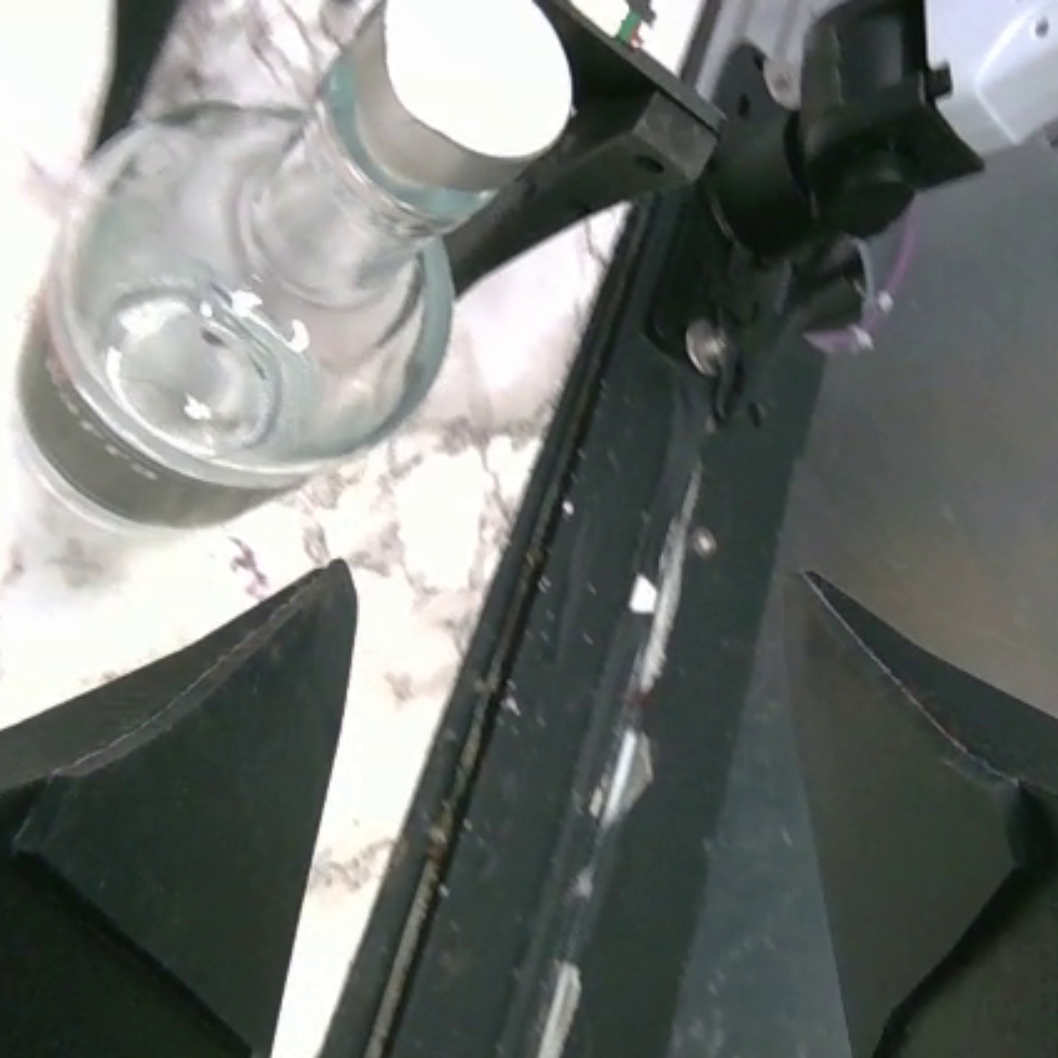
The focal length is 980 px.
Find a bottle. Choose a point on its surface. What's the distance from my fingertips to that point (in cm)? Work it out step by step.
Where the fingertips would meet: at (565, 595), depth ≈ 14.9 cm
Bottle: at (243, 315), depth ≈ 20.5 cm
Forward = object depth - fingertip depth = 20.5 - 14.9 = 5.6 cm
Right of the fingertips ≈ -7.0 cm
Down from the fingertips ≈ -5.2 cm
Straight-line distance = √(forward² + right² + down²) = √(5.6² + (-7.0)² + (-5.2)²) = 10.4 cm
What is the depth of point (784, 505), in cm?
50.5
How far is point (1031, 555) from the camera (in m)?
0.629
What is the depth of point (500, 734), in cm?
39.6
